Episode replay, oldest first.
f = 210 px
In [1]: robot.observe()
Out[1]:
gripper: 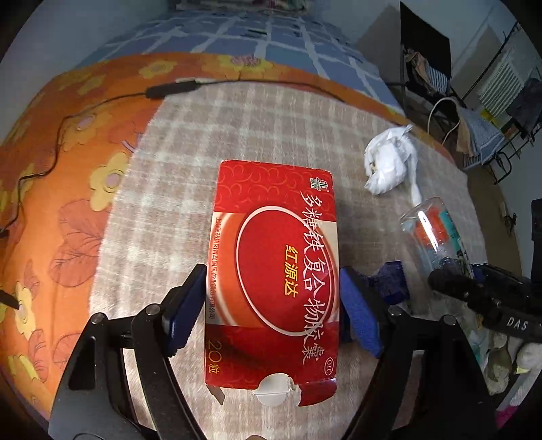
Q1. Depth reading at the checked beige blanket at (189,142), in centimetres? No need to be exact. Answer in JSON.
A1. {"answer_cm": 19}

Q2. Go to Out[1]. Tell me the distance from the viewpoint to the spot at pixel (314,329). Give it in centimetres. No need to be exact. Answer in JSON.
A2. {"answer_cm": 10}

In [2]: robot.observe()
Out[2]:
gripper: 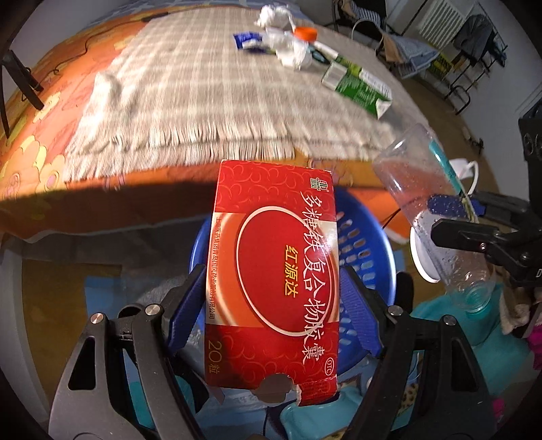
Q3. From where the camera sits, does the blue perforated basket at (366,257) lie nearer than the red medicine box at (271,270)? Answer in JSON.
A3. {"answer": false}

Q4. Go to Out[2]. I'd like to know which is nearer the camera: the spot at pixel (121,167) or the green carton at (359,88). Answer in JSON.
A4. {"answer": "spot at pixel (121,167)"}

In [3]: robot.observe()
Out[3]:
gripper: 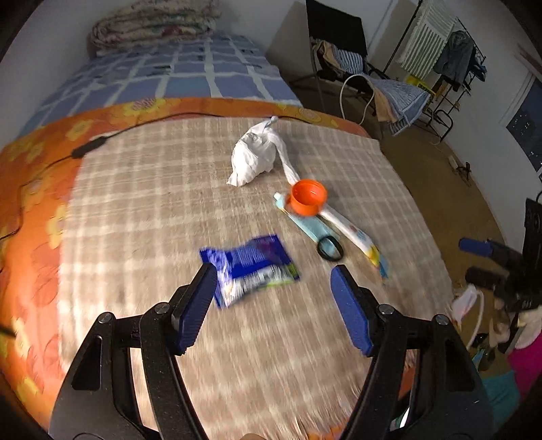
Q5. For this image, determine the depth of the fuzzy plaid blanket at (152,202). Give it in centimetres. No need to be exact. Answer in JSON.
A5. {"answer_cm": 23}

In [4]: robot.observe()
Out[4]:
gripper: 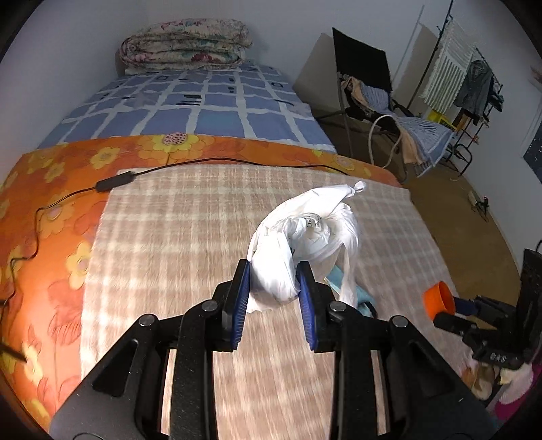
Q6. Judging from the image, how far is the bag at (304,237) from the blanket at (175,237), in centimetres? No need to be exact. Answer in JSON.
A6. {"answer_cm": 19}

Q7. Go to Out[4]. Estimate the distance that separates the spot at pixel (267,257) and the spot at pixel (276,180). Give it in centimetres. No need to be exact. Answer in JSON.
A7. {"answer_cm": 26}

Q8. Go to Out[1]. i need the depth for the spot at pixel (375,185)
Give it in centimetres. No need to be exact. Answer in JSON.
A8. {"answer_cm": 20}

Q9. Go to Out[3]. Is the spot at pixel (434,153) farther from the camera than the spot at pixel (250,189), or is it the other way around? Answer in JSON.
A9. {"answer": "spot at pixel (434,153)"}

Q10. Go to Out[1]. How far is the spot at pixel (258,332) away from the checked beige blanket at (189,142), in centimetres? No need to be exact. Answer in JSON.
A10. {"answer_cm": 18}

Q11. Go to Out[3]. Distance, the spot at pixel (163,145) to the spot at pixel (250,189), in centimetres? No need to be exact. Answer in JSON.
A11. {"answer_cm": 16}

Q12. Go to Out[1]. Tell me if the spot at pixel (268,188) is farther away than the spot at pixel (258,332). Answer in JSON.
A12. {"answer": true}

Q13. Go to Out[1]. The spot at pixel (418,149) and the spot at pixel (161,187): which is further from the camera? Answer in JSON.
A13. {"answer": "spot at pixel (418,149)"}

